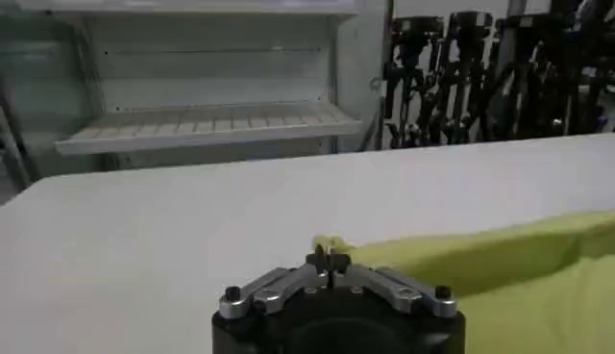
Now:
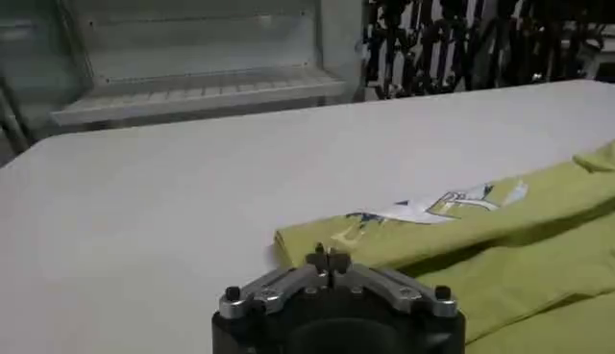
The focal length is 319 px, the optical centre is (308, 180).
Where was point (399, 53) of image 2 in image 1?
[416, 93]
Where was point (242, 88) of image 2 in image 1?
[254, 124]
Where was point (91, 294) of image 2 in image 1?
out of view
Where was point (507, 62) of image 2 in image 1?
[525, 105]
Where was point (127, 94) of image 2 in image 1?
[135, 124]
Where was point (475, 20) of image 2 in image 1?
[490, 63]
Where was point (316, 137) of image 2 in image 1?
[339, 192]
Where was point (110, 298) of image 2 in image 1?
out of view
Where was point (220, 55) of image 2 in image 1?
[233, 87]
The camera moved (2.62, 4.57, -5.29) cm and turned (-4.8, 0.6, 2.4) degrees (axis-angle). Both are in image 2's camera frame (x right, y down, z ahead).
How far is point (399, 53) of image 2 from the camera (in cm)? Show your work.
In image 1: (416, 93)
Lens distortion: small
Corrected for the turn = (416, 93) rotated by (4.8, -0.6, -2.4) degrees = (411, 59)
Parallax in x = 411 − 399 = 12 px
Pixels from centre = 411 − 308 = 103 px
Depth = (focal length × move right − pixels from centre × move ahead) / parallax = (319 × 2.62 − 103 × (-5.29)) / 12 = (835.78 − (-544.87)) / 12 = 1380.65 / 12 = 115.1 cm
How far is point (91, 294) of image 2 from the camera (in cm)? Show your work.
In image 1: out of view, so can't triangulate
Estimated depth ≈ 23.7 cm
